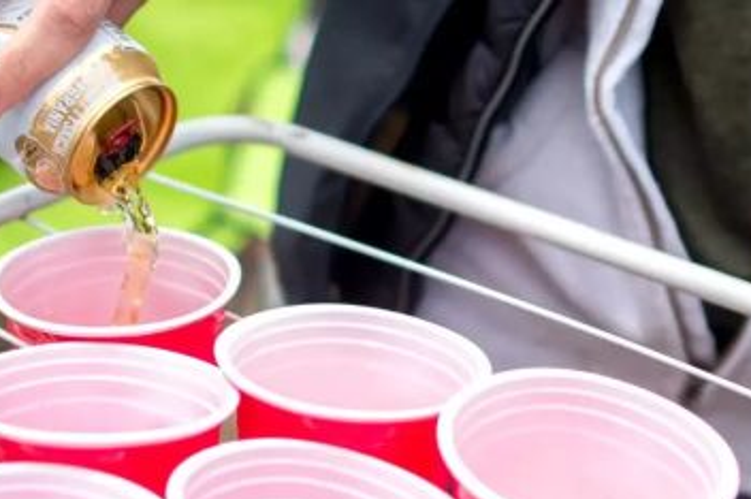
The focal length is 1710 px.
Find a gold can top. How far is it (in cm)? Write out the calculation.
Pixel: (120, 126)
Edge pixels: (90, 203), (150, 56)
Size in pixels = sqrt((150 - 90)^2 + (203 - 56)^2) = 159 px
Real size ≈ 5.2 cm
Depth = focal length * real size / size in pixels = 1710 * 5.2 / 159 = 55.9 cm
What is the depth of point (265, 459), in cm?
53.6
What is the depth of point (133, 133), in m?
0.569
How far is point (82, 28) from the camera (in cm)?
53.4
